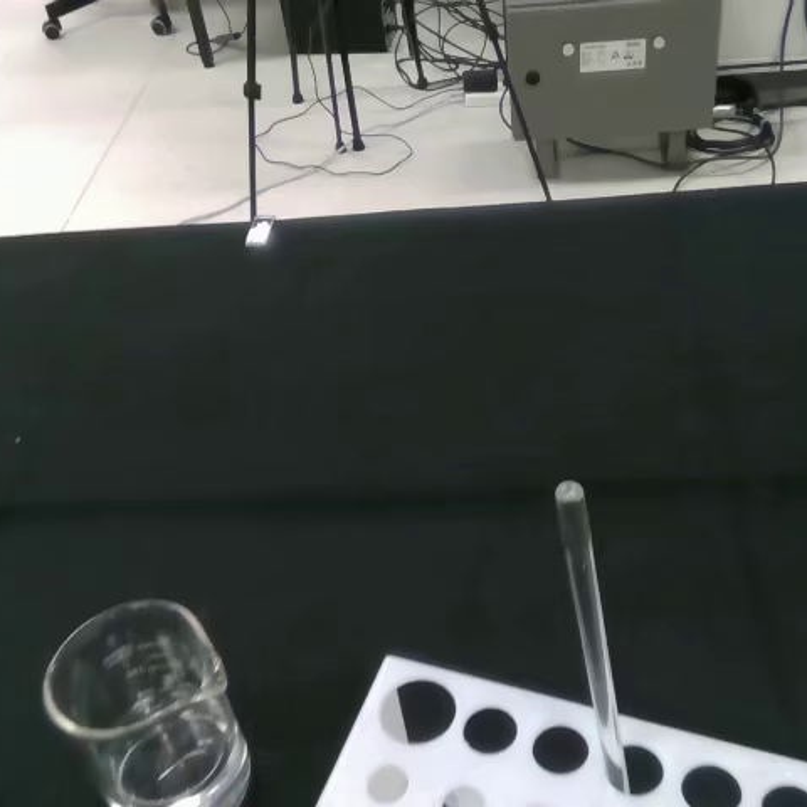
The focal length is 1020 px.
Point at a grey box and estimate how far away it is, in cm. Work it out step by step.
Location: (616, 69)
Edges: (510, 71), (715, 71)
Span in the image = 715 - 510 = 205 px
Physical span ≈ 43.2 cm
Distance from the camera = focal length * physical span / span in the image = 1020 * 43.2 / 205 = 214.9 cm
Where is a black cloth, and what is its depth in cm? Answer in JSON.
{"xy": [446, 370], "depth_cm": 71.9}
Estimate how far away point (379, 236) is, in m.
0.862
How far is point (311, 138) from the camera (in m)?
2.646
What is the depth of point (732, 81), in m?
2.518
